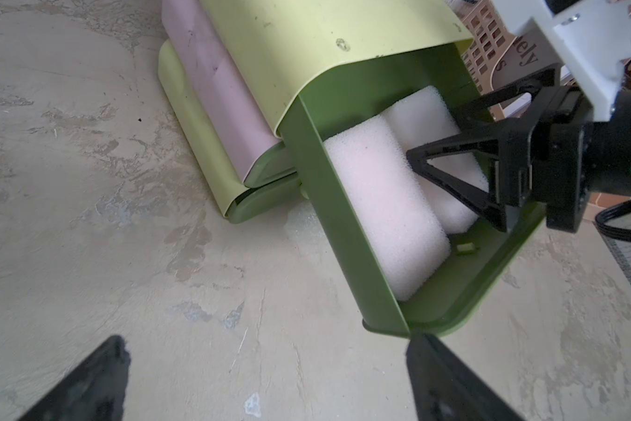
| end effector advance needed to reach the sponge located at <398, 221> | 11.9 centimeters |
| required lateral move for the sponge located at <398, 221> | right |
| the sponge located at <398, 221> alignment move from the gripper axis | 8.7 centimeters to the right, 3.9 centimeters down |
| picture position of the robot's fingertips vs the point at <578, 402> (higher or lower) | higher |
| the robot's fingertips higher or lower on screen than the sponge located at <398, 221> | lower |
